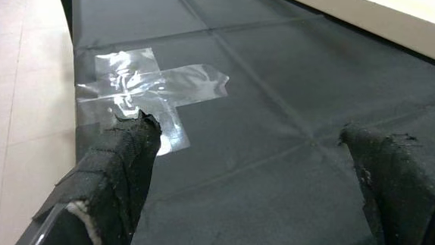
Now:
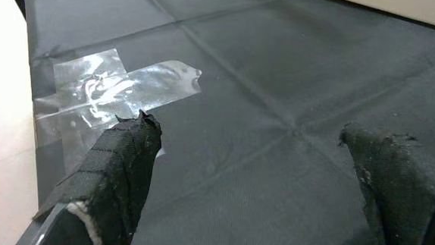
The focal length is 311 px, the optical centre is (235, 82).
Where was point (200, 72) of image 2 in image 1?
[227, 78]
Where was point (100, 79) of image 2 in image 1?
[136, 73]
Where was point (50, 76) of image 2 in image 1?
[91, 65]
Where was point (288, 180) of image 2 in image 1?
[301, 185]
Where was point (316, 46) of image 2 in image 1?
[339, 66]
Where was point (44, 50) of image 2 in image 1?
[87, 42]
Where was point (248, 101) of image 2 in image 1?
[271, 109]
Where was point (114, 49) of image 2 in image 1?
[150, 48]
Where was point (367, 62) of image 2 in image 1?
[388, 87]
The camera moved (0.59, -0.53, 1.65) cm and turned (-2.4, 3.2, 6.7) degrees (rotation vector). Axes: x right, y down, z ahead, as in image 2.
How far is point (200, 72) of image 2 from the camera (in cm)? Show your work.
Match in image 1: (227, 78)
Lens distortion: small
Without the rotation = (227, 78) rotated by (2.4, -3.2, -6.7) degrees = (208, 67)
Disparity in x = 208 - 200 = 8 px, too small to triangulate
Depth by eye ~ 25.2 cm
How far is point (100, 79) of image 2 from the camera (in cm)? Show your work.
Match in image 1: (136, 73)
Lens distortion: small
Without the rotation = (136, 73) rotated by (2.4, -3.2, -6.7) degrees = (115, 73)
Disparity in x = 115 - 100 = 15 px
Pixels from centre = 115 - 235 = -120 px
Depth = (focal length * move right - pixels from centre * move ahead) / disparity = (311 * 0.59 - (-120) * 1.65) / 15 = (183.49 - (-198)) / 15 = 381.49 / 15 = 25.4 cm
